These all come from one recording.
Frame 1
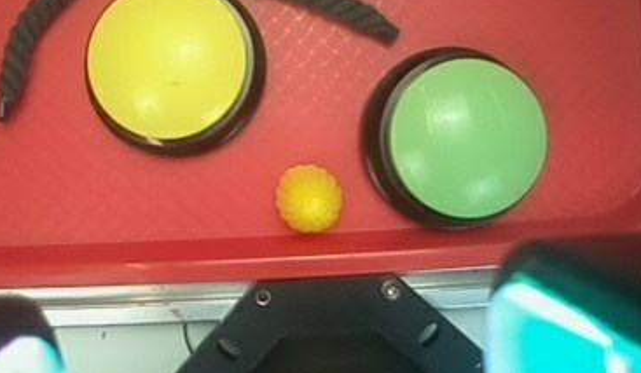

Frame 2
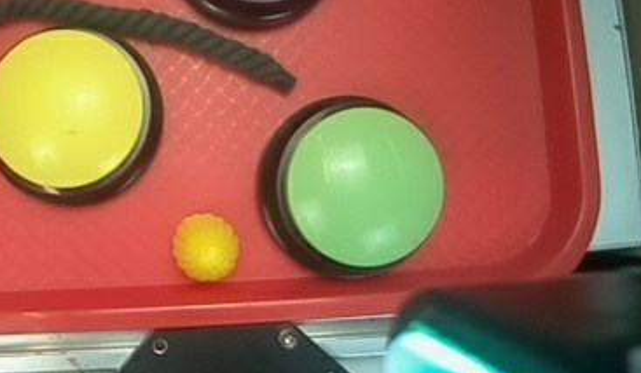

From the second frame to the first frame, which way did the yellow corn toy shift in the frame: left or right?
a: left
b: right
b
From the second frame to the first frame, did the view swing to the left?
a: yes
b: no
a
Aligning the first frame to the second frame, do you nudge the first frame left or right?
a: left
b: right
a
